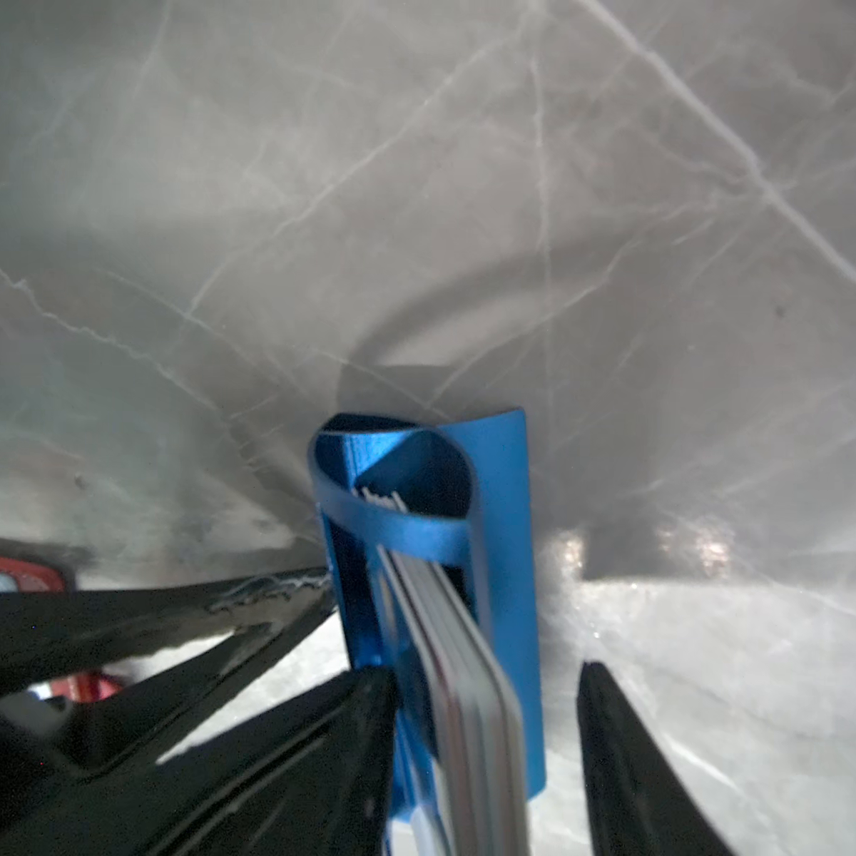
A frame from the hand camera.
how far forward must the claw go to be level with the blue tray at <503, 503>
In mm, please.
26
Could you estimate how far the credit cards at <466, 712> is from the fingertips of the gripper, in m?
0.03
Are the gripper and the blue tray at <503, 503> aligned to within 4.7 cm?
Yes.
